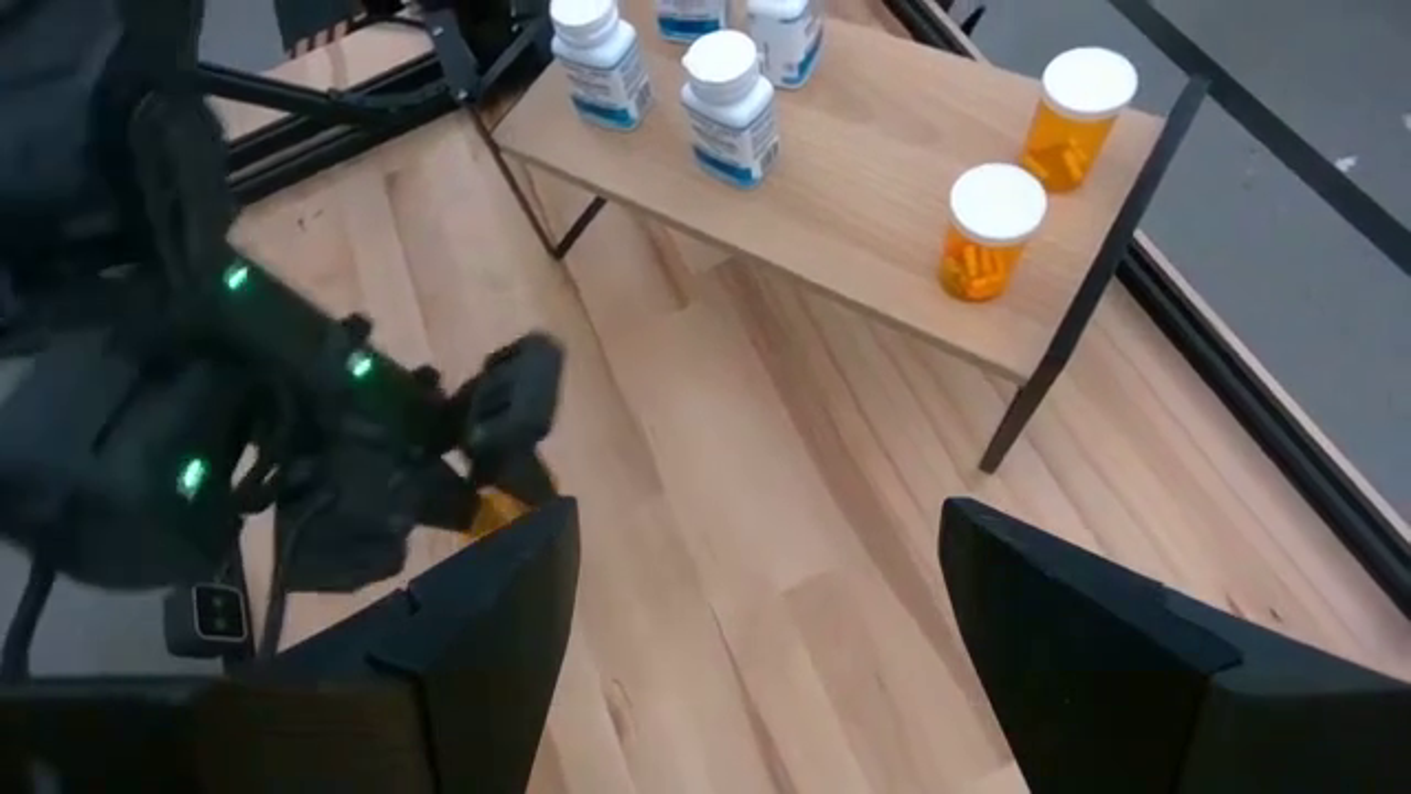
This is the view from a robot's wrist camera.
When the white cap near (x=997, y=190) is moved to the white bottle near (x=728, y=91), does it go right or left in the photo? left
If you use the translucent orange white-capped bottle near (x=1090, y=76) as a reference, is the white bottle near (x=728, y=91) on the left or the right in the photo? left
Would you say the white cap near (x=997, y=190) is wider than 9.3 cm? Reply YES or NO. NO
